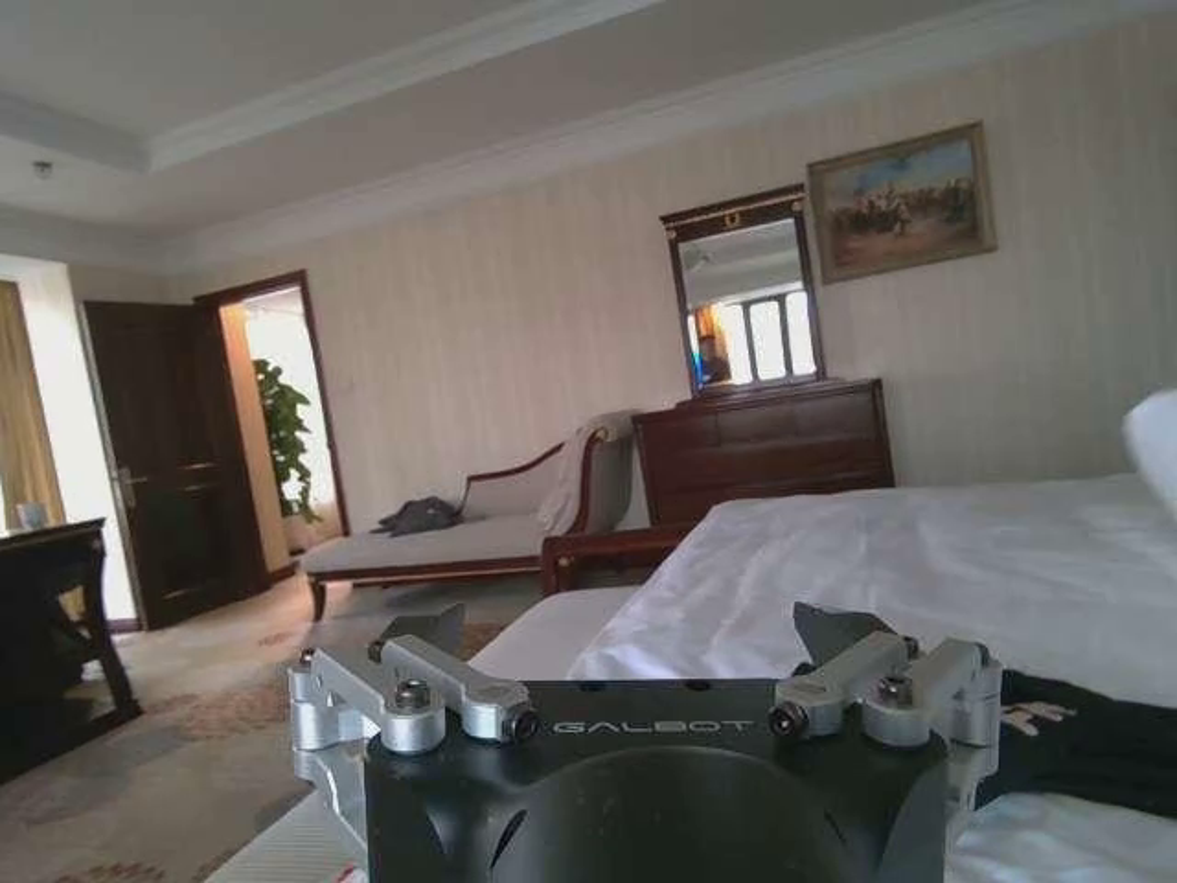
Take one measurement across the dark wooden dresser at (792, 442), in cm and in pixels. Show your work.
True size: about 113.4 cm
Edges: (641, 469), (884, 426)
Size in pixels = sqrt((884 - 641)^2 + (469 - 426)^2) = 247 px
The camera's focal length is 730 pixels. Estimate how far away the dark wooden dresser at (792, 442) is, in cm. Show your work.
Distance from the camera = focal length * true size / size in pixels = 730 * 113.4 / 247 = 335.1 cm
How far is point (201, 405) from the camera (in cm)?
481.0
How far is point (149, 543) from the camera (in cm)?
437.5
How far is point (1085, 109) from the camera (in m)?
3.247
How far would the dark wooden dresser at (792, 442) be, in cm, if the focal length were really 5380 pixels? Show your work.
Distance from the camera = focal length * true size / size in pixels = 5380 * 113.4 / 247 = 2470.0 cm
